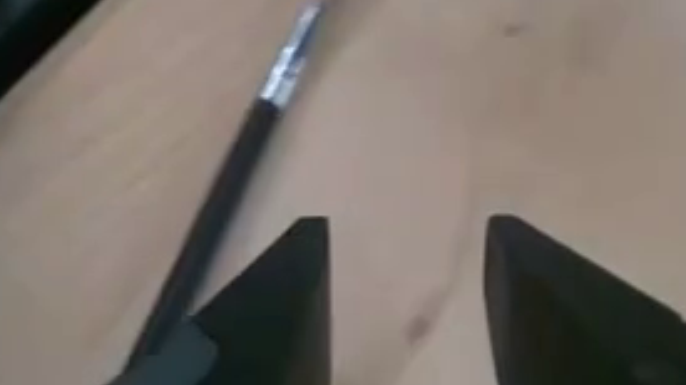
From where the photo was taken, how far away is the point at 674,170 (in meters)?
0.168

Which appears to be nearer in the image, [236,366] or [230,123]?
[236,366]

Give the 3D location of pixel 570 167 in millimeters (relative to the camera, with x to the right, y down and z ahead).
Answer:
(46, -5, 165)

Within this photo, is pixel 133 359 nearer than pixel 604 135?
Yes

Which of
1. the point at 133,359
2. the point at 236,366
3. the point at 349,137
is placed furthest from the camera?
the point at 349,137

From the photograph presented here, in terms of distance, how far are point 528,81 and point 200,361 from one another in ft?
0.402

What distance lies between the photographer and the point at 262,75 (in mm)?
164

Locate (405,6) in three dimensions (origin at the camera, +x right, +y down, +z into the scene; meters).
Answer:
(0.014, -0.041, 0.174)

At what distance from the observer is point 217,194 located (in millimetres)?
154

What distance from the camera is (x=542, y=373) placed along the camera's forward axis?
3.31 inches

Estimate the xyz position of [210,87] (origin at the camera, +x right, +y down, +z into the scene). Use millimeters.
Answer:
(-27, -21, 162)

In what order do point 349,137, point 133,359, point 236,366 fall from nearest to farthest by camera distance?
point 236,366
point 133,359
point 349,137

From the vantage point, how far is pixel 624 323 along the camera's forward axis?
0.075 meters

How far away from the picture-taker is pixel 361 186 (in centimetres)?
15.8

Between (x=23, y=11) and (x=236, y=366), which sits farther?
(x=23, y=11)

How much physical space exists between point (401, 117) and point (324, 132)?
16mm

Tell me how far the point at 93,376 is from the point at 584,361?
0.310 feet

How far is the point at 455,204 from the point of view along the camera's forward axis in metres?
0.159

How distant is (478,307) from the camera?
0.153 metres

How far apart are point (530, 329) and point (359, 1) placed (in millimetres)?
104

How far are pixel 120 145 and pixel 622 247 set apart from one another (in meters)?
0.100

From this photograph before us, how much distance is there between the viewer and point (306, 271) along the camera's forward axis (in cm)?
8.7

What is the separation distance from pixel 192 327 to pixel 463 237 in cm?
9.2
